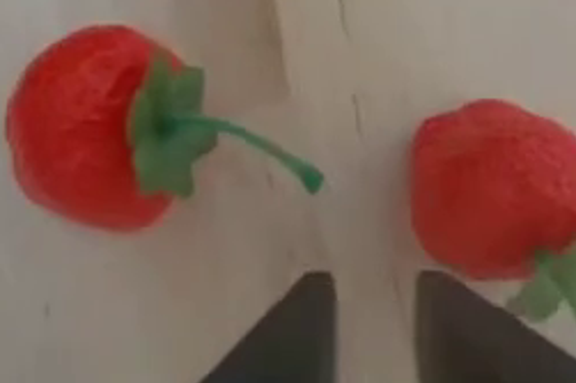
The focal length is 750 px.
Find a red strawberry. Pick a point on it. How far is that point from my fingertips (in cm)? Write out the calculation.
Where the fingertips would meet: at (383, 294), depth ≈ 10.9 cm
Red strawberry: at (113, 131), depth ≈ 13.3 cm
Forward = object depth − fingertip depth = 13.3 − 10.9 = 2.4 cm
Right of the fingertips ≈ -4.6 cm
Down from the fingertips ≈ -2.5 cm
Total distance = √(forward² + right² + down²) = √(2.4² + (-4.6)² + (-2.5)²) = 5.8 cm
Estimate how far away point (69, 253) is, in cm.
16.4
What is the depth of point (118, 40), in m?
0.14
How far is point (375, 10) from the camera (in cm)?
17.5
